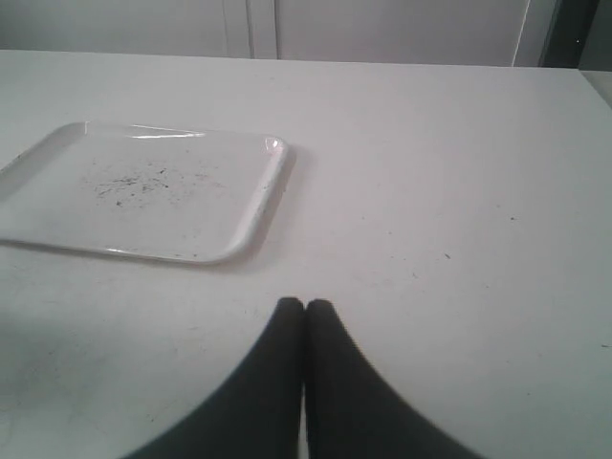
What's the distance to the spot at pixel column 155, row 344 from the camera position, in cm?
About 30.2 cm.

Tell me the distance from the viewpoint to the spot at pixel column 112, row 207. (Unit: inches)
About 16.4 in.

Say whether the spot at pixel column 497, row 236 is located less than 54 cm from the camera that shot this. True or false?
True.

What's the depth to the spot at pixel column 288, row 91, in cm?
About 62.0 cm.

